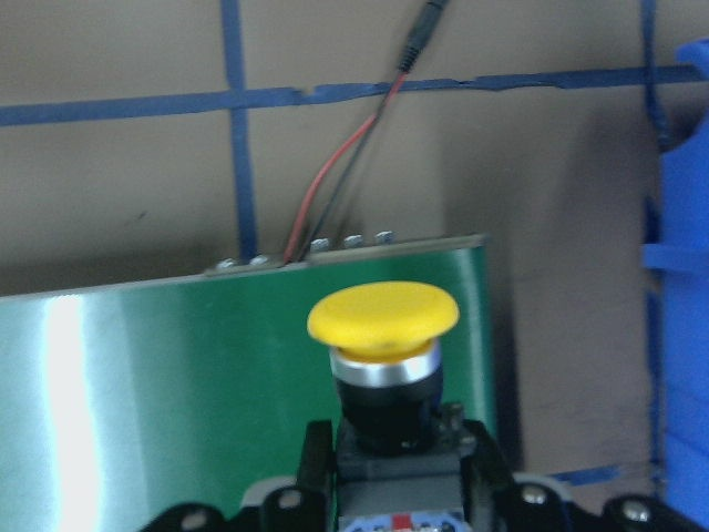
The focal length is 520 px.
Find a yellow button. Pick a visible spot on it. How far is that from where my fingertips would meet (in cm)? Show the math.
Where the fingertips would meet: pixel (394, 451), depth ≈ 16.0 cm
Yellow button: pixel (378, 321), depth ≈ 13.5 cm
Forward = object depth - fingertip depth = 13.5 - 16.0 = -2.5 cm
Right of the fingertips ≈ -0.6 cm
Down from the fingertips ≈ -4.3 cm
Straight-line distance = √(forward² + right² + down²) = √((-2.5)² + (-0.6)² + (-4.3)²) = 5.0 cm
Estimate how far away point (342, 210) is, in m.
0.29
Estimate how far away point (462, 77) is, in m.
0.29
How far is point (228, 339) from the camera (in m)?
0.22
